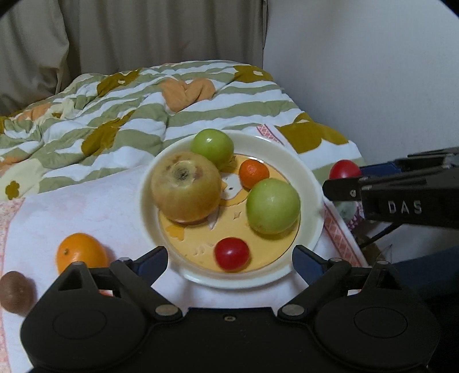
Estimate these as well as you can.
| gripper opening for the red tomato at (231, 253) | 0.031 m |
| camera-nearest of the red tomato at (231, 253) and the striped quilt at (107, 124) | The red tomato |
